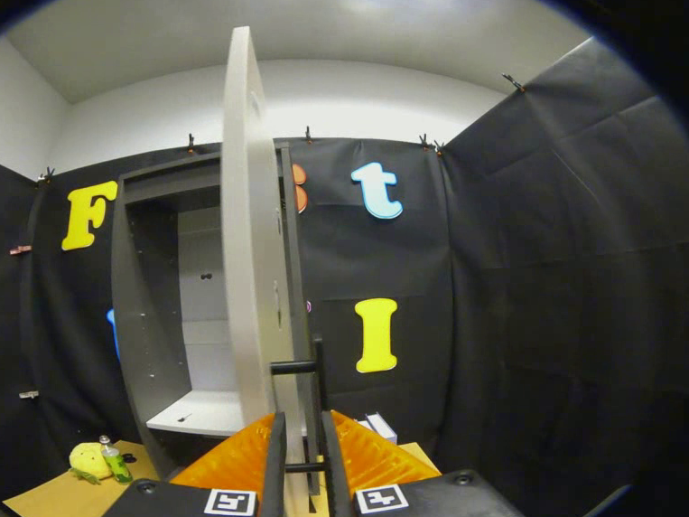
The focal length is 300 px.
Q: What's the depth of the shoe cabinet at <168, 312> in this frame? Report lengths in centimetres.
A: I'd say 60.4 cm.
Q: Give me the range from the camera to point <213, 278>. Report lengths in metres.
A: Roughly 0.720 m from the viewpoint.
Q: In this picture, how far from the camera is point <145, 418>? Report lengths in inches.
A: I'd say 15.3 in.
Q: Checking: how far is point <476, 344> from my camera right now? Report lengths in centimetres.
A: Depth: 89.4 cm.
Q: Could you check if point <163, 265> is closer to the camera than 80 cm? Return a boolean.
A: true
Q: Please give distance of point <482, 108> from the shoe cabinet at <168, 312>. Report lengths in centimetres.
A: Looks like 184.2 cm.
